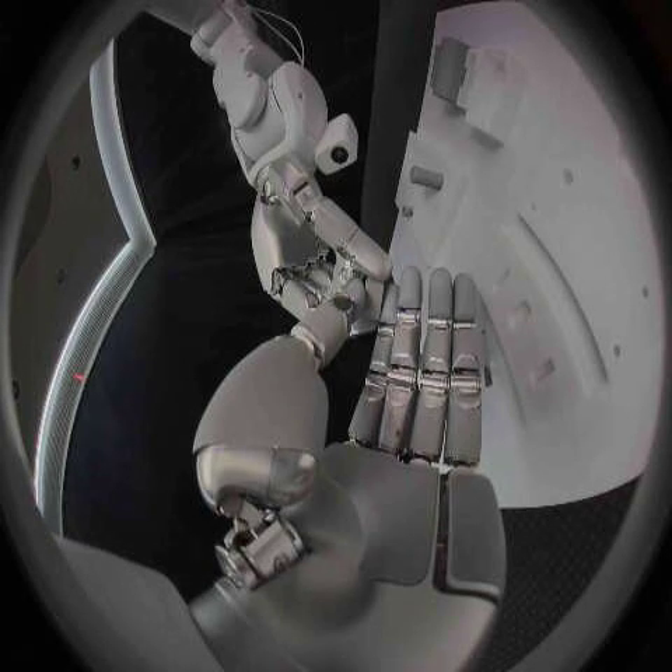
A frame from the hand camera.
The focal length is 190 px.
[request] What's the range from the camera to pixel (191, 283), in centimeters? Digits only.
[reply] 91.6
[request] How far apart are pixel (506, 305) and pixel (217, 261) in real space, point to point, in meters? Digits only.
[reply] 1.298
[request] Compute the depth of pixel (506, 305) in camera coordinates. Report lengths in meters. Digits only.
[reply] 0.111
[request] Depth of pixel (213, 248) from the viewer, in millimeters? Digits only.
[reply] 1061
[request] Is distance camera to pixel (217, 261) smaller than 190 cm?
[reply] yes
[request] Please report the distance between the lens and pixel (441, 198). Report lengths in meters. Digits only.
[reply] 0.171
